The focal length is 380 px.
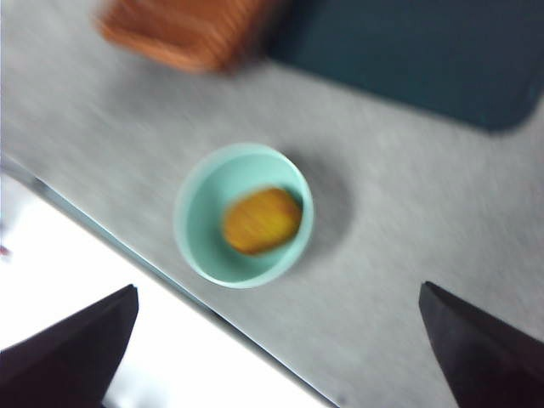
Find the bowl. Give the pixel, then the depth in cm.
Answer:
(197, 213), 34.4 cm

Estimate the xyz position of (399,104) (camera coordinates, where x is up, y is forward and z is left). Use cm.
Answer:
(8.8, 34.6, -10.8)

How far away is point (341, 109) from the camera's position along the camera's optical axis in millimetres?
367

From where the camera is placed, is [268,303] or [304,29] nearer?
[268,303]

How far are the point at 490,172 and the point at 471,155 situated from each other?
0.065ft

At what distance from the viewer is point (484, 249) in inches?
11.64

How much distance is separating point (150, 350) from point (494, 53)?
413mm

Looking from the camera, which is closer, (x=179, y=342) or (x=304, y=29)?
(x=179, y=342)

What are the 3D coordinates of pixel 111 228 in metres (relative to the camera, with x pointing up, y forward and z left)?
(-0.028, 0.427, 0.185)

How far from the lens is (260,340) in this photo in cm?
33.9

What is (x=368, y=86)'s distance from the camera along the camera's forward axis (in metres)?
0.358

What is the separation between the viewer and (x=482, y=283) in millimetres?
290

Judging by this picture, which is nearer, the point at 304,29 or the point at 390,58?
the point at 390,58

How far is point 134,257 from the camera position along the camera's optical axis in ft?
1.355

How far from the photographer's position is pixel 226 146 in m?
0.401

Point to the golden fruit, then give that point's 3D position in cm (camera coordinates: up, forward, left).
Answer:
[262, 219], at (-1.4, 31.7, 1.4)

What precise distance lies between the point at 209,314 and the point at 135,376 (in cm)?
9.6

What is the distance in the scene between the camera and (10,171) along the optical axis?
20.38 inches

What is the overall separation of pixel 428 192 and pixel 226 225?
0.173m
